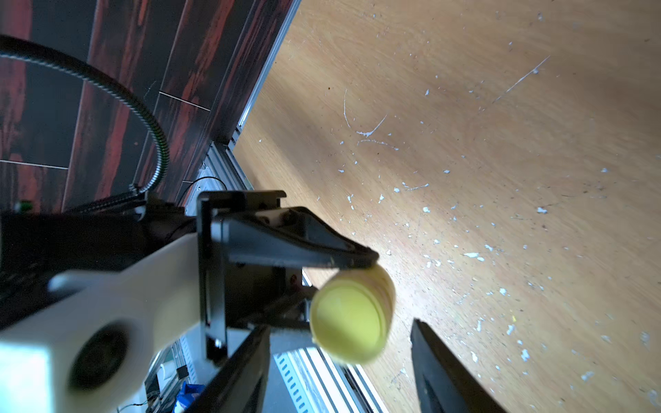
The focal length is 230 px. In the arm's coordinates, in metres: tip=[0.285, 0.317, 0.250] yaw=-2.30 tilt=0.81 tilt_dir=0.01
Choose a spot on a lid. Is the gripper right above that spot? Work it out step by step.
Lid: at (348, 317)
Going straight down, the gripper lands at: (335, 336)
Offset right in the picture: about 0.006 m
Offset up in the picture: about 0.008 m
Picture right, in the arm's axes = (cos(yaw), sin(yaw)) = (cos(-2.30), sin(-2.30)) = (-0.666, -0.746)
Picture up, in the arm's axes = (-sin(yaw), cos(yaw)) = (0.746, -0.666)
Move = offset right * picture right + offset up * picture up = 0.006 * (-0.666, -0.746) + 0.008 * (0.746, -0.666) = (0.002, -0.010) m
New position = tip + move = (0.285, 0.317) + (0.002, -0.010) = (0.287, 0.307) m
Distance to move = sqrt(0.002^2 + (-0.010)^2) = 0.010 m
Lined up (within 0.02 m)? 0.010 < 0.02, so yes
